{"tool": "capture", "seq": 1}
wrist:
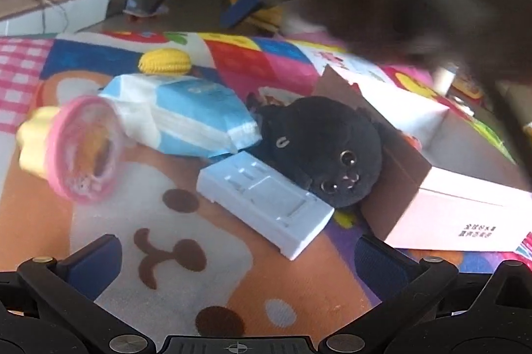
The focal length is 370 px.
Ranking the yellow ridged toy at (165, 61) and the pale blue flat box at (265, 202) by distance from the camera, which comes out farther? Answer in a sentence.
Between the yellow ridged toy at (165, 61) and the pale blue flat box at (265, 202), the object deeper in the scene is the yellow ridged toy.
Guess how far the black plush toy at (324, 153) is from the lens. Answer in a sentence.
From the lens, the black plush toy at (324, 153) is about 22.7 centimeters away.
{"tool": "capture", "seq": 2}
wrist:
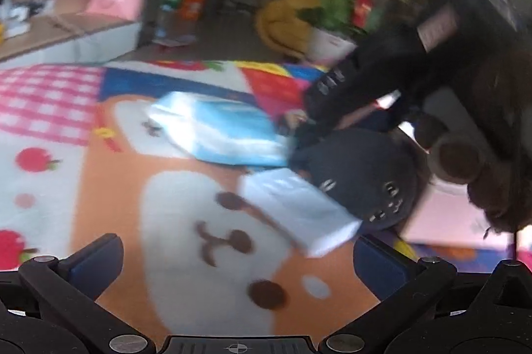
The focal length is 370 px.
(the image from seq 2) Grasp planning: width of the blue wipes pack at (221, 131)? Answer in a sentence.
The blue wipes pack at (221, 131) measures 5.3 centimeters across.
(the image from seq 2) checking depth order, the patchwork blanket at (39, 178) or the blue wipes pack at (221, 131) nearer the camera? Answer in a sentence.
When the patchwork blanket at (39, 178) and the blue wipes pack at (221, 131) are compared by distance to the camera, the closer is the patchwork blanket.
